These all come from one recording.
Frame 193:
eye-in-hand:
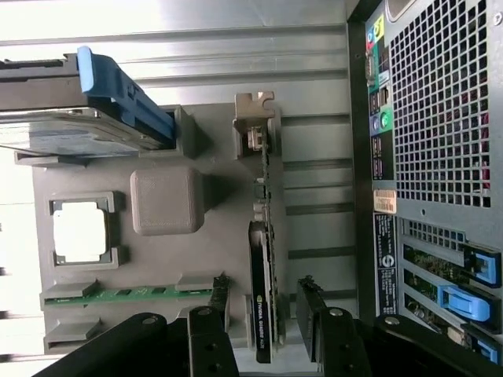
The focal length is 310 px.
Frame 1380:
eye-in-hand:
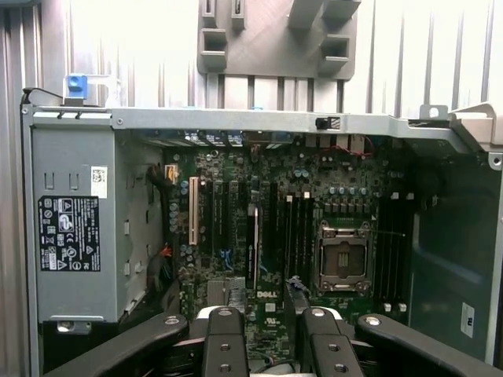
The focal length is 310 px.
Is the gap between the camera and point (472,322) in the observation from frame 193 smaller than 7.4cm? no
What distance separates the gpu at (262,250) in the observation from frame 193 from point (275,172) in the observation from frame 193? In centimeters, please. 9.3cm
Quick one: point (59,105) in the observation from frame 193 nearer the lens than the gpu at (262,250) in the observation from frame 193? yes
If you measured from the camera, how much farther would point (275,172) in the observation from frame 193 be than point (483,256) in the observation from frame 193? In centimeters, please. 13.3cm
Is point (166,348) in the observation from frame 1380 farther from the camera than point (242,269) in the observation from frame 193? no
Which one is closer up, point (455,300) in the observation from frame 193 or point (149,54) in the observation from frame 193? point (455,300) in the observation from frame 193
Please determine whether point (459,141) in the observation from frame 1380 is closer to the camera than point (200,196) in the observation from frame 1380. yes
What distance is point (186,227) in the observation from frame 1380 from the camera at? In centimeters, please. 40.3cm
